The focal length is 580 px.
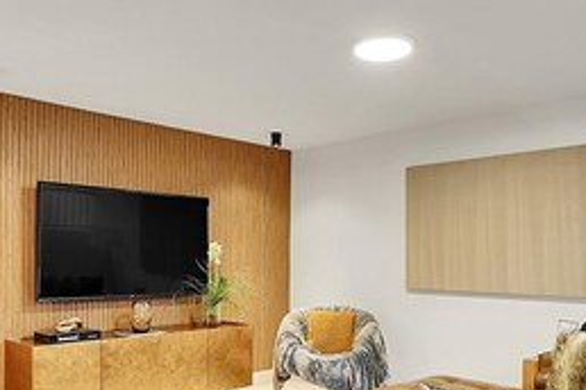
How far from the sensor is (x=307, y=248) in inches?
235

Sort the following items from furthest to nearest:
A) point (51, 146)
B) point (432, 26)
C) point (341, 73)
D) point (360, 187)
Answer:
point (360, 187)
point (51, 146)
point (341, 73)
point (432, 26)

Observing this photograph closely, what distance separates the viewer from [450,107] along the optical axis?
448 centimetres

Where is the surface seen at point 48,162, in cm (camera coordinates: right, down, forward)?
(-181, -22, 438)

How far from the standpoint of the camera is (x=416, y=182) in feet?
16.5

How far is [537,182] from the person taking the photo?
4282 mm

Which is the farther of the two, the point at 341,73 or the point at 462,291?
the point at 462,291

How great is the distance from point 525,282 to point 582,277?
1.32 feet

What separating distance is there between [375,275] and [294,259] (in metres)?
1.06

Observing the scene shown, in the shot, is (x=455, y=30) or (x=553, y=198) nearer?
(x=455, y=30)

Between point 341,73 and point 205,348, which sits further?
point 205,348

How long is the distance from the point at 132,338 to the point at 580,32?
3.43 meters

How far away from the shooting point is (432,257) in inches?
191

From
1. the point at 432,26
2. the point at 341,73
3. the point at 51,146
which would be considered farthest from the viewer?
the point at 51,146

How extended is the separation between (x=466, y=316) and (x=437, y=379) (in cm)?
88

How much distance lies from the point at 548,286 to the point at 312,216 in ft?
8.16

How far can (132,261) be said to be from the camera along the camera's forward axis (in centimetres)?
472

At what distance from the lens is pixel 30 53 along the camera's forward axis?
3.36 metres

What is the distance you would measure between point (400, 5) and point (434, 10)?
171 mm

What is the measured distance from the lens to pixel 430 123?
196 inches

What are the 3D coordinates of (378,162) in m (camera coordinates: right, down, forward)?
(0.78, -0.27, 5.42)

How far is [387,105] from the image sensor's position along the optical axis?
444cm

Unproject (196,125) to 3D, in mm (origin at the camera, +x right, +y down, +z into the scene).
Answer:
(-818, -557, 5068)
